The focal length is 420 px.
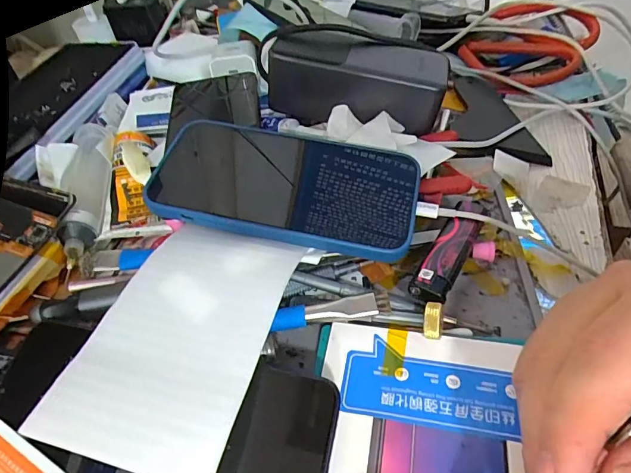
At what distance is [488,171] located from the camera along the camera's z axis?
0.296 meters

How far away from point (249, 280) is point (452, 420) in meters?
0.116

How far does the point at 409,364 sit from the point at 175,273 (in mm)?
129

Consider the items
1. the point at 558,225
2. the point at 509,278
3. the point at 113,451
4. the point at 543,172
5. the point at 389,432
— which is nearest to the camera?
the point at 113,451

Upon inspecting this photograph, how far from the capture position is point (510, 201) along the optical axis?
0.929ft

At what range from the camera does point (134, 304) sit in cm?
21.0

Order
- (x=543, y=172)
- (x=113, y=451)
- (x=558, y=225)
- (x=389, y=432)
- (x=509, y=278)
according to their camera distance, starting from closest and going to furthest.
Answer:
(x=113, y=451) → (x=389, y=432) → (x=509, y=278) → (x=558, y=225) → (x=543, y=172)

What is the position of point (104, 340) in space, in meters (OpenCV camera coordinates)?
(-0.100, 0.049, 0.198)

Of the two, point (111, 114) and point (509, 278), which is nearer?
point (509, 278)

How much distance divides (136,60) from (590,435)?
1.451 ft

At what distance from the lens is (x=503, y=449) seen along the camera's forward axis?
17.3 centimetres

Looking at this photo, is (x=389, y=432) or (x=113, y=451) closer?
(x=113, y=451)

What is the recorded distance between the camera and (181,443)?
162 mm

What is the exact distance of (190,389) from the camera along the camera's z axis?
17.7 cm

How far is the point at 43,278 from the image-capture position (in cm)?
25.3

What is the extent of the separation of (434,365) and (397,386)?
0.070ft

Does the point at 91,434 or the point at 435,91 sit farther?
the point at 435,91

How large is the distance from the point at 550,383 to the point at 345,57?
0.249m

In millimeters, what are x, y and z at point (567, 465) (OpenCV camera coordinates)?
(73, 66, 120)

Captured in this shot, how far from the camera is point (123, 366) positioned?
7.37 inches

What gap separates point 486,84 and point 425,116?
9.1 cm

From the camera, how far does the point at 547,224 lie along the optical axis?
0.893ft

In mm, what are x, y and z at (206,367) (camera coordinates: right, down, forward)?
(-48, 58, 183)
